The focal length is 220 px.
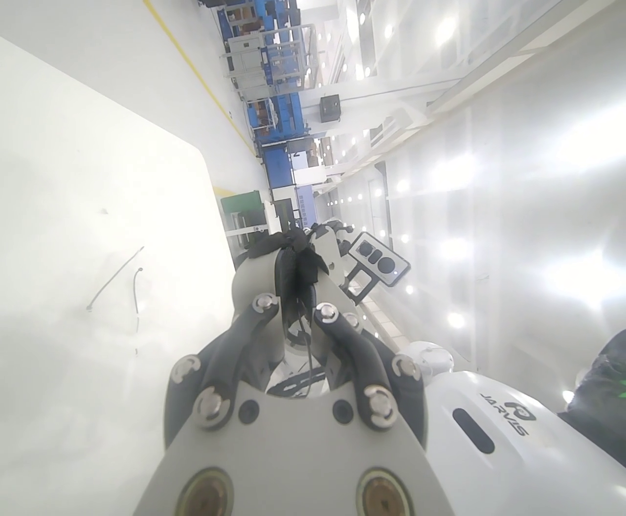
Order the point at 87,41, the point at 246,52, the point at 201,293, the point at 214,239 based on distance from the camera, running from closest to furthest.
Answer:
the point at 201,293
the point at 214,239
the point at 87,41
the point at 246,52

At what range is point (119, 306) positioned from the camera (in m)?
0.306

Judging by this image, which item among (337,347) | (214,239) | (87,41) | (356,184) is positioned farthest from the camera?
(356,184)

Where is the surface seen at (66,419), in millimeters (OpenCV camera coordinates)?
(-237, 165, 221)

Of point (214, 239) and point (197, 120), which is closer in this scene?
point (214, 239)

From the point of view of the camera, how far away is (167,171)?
1.596 ft

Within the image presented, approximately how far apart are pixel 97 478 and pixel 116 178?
386mm

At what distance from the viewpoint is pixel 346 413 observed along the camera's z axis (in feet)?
0.201

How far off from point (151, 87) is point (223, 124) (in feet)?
5.790

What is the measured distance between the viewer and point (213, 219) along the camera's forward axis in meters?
0.697

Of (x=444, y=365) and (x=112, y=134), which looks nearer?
(x=112, y=134)

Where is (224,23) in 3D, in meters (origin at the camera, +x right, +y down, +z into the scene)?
(-1.350, -4.091, 3.837)

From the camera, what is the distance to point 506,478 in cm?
28.5

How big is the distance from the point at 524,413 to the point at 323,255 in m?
0.449

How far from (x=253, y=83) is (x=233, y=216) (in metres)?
3.404

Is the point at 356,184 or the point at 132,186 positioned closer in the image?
the point at 132,186

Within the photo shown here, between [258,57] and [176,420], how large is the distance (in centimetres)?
553.4

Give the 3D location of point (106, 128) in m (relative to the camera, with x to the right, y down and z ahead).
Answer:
(-0.306, -0.202, 0.344)

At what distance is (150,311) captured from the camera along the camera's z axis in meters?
0.363

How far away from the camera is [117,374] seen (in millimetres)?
284

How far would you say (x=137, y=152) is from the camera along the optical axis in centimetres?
40.3

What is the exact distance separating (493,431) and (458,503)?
10.9cm

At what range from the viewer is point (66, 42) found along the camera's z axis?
41.63 inches
